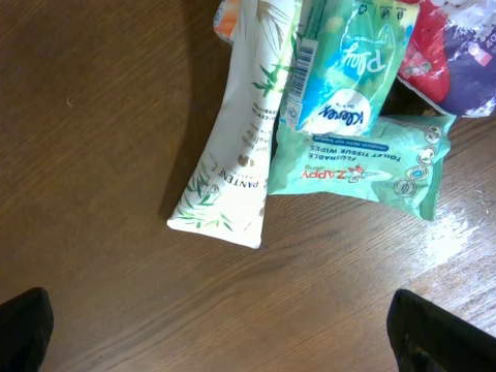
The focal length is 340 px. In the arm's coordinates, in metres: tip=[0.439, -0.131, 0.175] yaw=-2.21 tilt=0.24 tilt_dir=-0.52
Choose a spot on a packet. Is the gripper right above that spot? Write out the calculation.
Packet: at (220, 210)
Going straight down, the gripper lands at: (223, 196)
Gap right in the picture: about -0.002 m
Gap up in the picture: about -0.013 m
Picture right, in the arm's axes = (cos(yaw), sin(yaw)) = (cos(-2.21), sin(-2.21)) = (-0.597, -0.803)
Picture up, in the arm's axes = (-sin(yaw), cos(yaw)) = (0.803, -0.597)
Move = gap right * picture right + gap up * picture up = -0.002 * (-0.597, -0.803) + (-0.013) * (0.803, -0.597) = (-0.009, 0.009) m
New position = tip + move = (0.439, -0.131) + (-0.009, 0.009) = (0.430, -0.122) m
Distance to move = sqrt((-0.009)^2 + 0.009^2) = 0.013 m
Lined up (within 0.02 m)? 0.013 < 0.02, so yes
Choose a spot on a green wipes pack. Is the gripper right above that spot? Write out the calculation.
Green wipes pack: at (380, 168)
Going straight down, the gripper lands at: (223, 196)
Gap right in the picture: about 0.109 m
Gap up in the picture: about 0.019 m
Picture right, in the arm's axes = (cos(yaw), sin(yaw)) = (cos(-2.21), sin(-2.21)) = (-0.597, -0.803)
Picture up, in the arm's axes = (-sin(yaw), cos(yaw)) = (0.803, -0.597)
Move = gap right * picture right + gap up * picture up = 0.109 * (-0.597, -0.803) + 0.019 * (0.803, -0.597) = (-0.050, -0.099) m
New position = tip + move = (0.439, -0.131) + (-0.050, -0.099) = (0.389, -0.230) m
Distance to move = sqrt((-0.050)^2 + (-0.099)^2) = 0.111 m
Lined up (within 0.02 m)? 0.111 >= 0.02, so no
